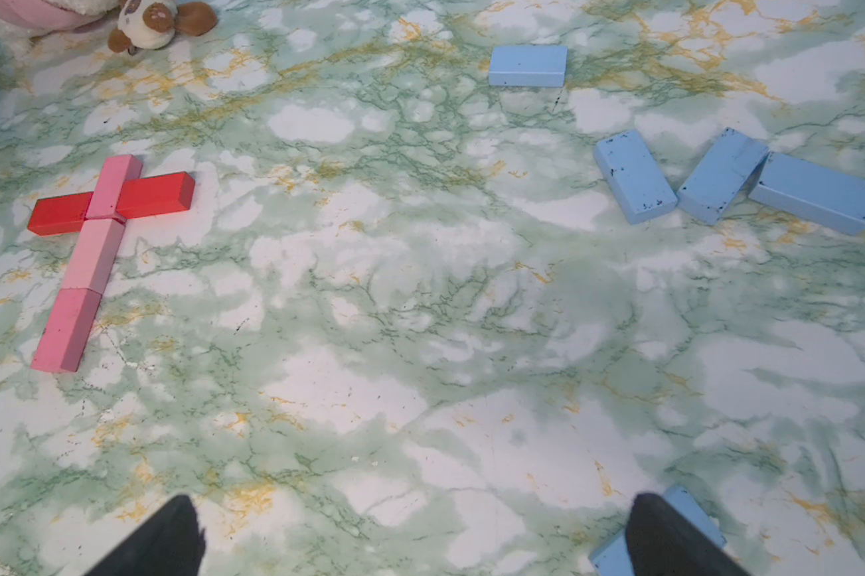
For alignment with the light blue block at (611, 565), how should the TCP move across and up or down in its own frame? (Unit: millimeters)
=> The gripper should go 105 mm to the right and 141 mm down.
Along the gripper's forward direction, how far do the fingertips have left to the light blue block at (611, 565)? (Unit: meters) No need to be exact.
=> 0.08 m along the approach axis.
